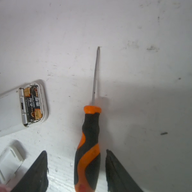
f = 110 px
Estimate how far from the lens the screwdriver at (89, 133) is. Report lengths in mm.

Roughly 112 millimeters.

How far off is the point at (0, 140) from whoever took this picture in mm?

Roughly 143 millimeters.

The point at (11, 112) is how far from the camera in mm?

Roughly 130 millimeters.

Find the distance between the point at (123, 168) and the camera. Report lengths in mm.

Roughly 77 millimeters.

Which one is deeper in the image, the point at (181, 156) or the point at (5, 144)?

The point at (5, 144).

By what amount is the point at (42, 83) deeper than the point at (172, 144) in mm?

Roughly 30 millimeters.

